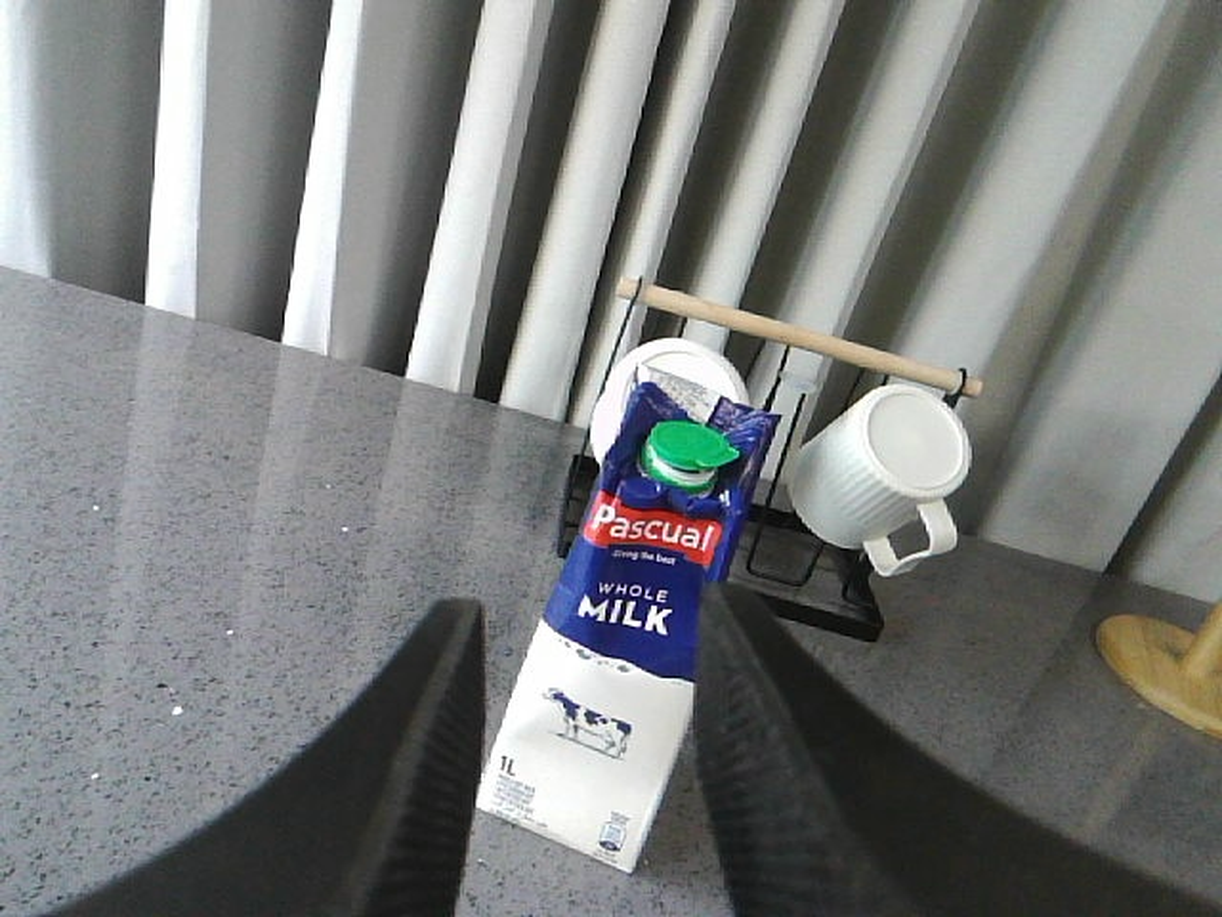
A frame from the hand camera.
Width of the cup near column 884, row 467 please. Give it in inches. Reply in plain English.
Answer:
roughly 4.6 inches
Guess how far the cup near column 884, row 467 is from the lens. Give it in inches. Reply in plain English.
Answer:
That's 22.0 inches.
